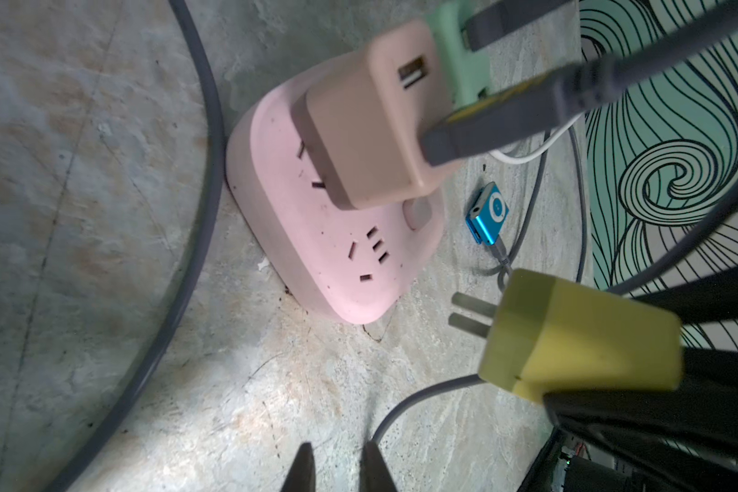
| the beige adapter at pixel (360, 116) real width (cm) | 5 |
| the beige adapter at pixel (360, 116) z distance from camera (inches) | 3 |
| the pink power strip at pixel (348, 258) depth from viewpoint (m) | 0.13 |
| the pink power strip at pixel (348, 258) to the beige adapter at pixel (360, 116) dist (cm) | 5 |
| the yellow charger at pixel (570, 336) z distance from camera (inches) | 3 |
